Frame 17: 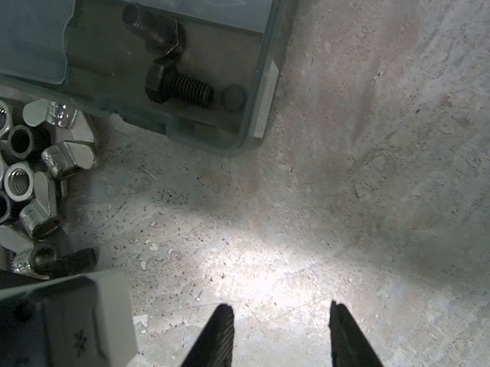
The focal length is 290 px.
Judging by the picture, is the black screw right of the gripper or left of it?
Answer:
left
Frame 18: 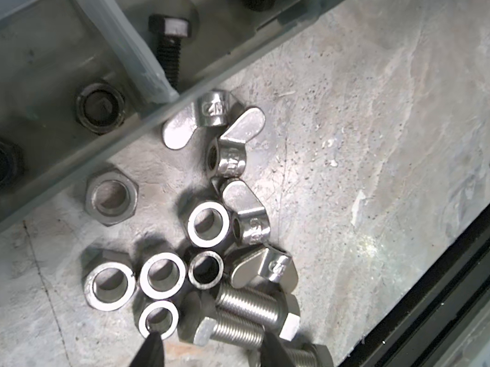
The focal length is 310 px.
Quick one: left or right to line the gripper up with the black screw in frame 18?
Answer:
left
